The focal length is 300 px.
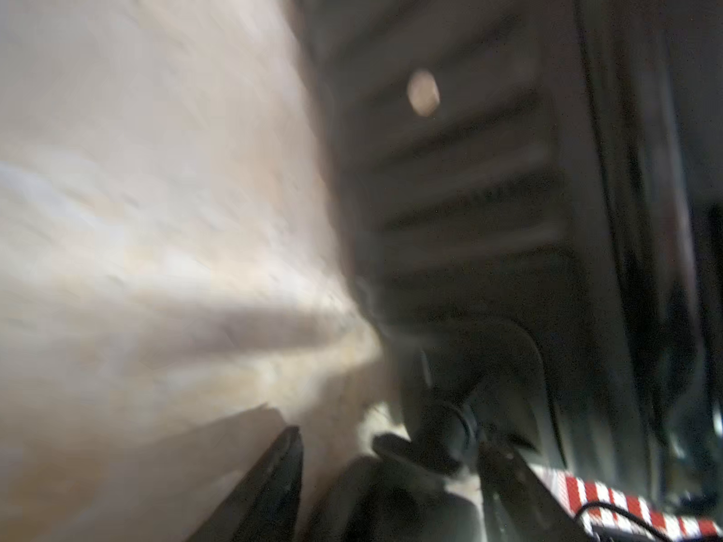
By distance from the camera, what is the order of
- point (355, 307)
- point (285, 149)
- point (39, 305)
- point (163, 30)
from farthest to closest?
point (355, 307), point (285, 149), point (163, 30), point (39, 305)

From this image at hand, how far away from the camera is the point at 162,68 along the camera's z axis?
0.276ft

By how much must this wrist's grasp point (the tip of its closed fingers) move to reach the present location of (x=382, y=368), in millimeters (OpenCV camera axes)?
(2, -5, 54)

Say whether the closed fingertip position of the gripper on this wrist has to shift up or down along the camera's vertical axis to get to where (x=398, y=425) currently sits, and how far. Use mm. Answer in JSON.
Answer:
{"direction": "down", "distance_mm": 24}

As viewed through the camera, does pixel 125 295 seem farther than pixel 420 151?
No

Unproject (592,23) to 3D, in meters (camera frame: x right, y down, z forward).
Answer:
(0.047, -0.047, 0.057)

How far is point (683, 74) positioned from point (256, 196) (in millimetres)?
108

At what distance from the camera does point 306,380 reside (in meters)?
0.110

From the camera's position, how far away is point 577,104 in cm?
6.2

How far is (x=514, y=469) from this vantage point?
70 millimetres

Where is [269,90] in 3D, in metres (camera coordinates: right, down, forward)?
(-0.033, -0.062, 0.114)

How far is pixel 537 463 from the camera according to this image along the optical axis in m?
0.102

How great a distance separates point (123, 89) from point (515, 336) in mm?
120

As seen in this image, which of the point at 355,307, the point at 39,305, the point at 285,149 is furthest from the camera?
the point at 355,307

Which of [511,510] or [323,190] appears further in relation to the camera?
[323,190]

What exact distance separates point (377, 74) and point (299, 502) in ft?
0.421

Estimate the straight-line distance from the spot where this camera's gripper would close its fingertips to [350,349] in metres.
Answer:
0.043

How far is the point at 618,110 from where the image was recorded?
0.058 meters

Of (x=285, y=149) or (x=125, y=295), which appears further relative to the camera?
(x=285, y=149)

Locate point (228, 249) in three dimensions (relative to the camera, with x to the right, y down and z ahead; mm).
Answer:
(-38, -6, 92)

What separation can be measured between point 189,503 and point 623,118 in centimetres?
12.4

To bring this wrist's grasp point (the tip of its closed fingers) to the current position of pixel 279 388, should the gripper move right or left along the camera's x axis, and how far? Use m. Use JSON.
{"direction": "left", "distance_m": 0.034}

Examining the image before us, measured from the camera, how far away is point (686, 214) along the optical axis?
0.189 feet

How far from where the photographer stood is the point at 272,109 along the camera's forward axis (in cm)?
11.4

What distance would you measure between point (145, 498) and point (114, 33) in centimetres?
9.9

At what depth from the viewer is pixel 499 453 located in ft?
0.250

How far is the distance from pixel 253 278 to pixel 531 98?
0.291ft
